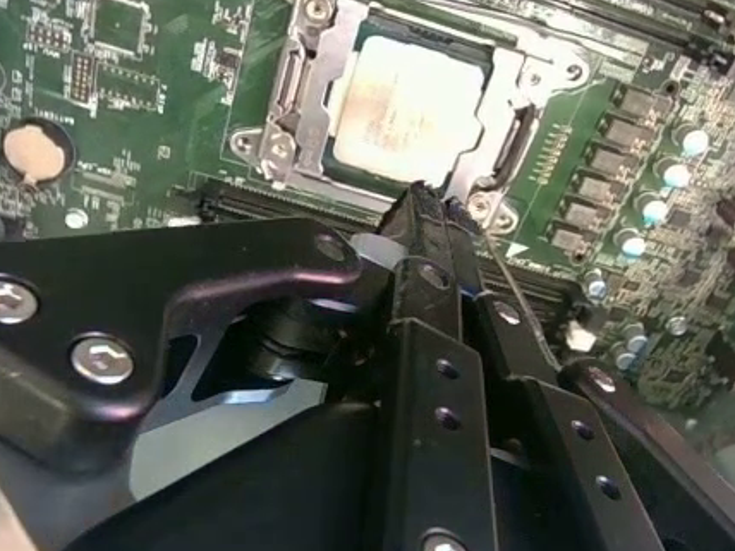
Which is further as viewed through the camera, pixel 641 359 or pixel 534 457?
pixel 641 359

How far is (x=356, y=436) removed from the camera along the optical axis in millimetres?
82

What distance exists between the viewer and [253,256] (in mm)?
98

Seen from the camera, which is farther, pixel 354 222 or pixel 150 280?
pixel 354 222

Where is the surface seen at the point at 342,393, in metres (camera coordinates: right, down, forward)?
(-0.004, 0.019, 0.109)

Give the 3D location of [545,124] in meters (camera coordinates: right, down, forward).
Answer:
(0.058, -0.049, 0.221)

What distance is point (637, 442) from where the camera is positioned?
4.11 inches

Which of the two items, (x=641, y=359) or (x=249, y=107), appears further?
(x=641, y=359)

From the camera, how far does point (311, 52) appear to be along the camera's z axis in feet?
0.68

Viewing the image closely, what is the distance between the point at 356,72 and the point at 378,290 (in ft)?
0.36

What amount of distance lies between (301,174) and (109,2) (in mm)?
78

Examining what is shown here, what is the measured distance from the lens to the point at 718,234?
0.787ft

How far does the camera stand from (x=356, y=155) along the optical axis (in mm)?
221

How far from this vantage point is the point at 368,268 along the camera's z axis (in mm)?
121

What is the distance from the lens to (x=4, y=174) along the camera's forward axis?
0.24m

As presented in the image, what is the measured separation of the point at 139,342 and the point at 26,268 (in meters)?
0.01

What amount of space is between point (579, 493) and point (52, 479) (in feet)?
0.19
